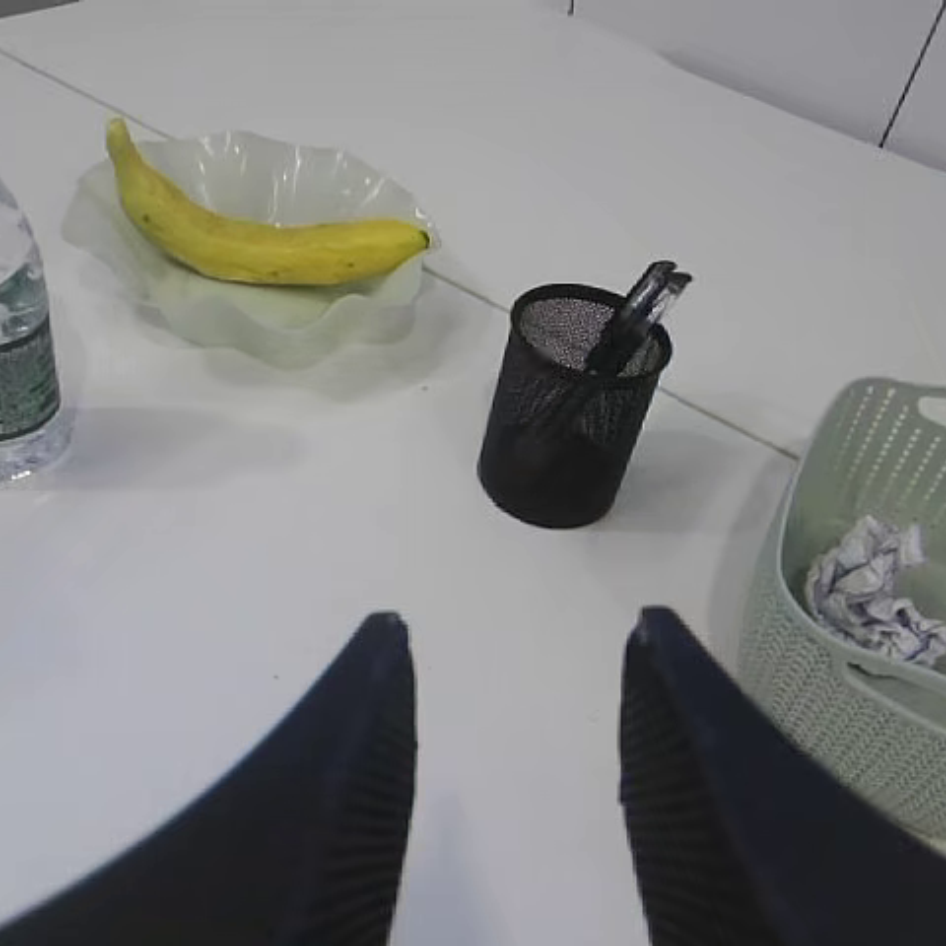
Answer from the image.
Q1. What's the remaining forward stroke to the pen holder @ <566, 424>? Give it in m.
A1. ~0.328 m

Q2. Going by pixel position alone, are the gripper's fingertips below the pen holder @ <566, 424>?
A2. yes

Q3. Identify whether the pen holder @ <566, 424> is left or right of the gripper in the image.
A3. right

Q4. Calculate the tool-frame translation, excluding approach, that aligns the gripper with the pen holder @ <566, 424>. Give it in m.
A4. 0.031 m right, then 0.116 m down

